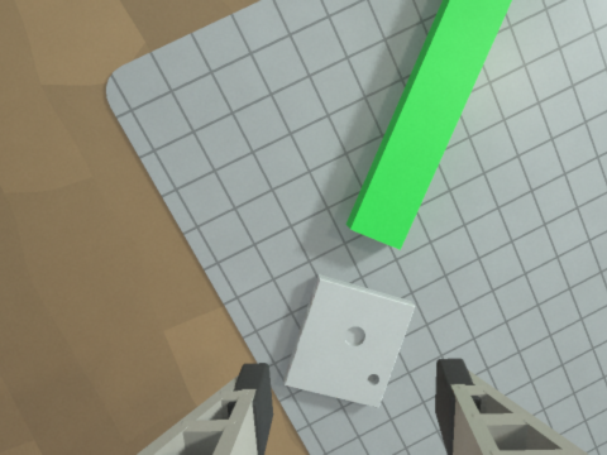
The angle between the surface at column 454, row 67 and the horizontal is 0 deg.
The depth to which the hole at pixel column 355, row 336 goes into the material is 0.4 cm.
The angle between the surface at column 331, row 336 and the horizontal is 0 deg.
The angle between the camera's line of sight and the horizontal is 81 deg.
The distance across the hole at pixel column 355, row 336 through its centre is 1.1 cm.
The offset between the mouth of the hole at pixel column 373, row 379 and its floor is 0.5 cm.
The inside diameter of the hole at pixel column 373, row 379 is 0.7 cm.
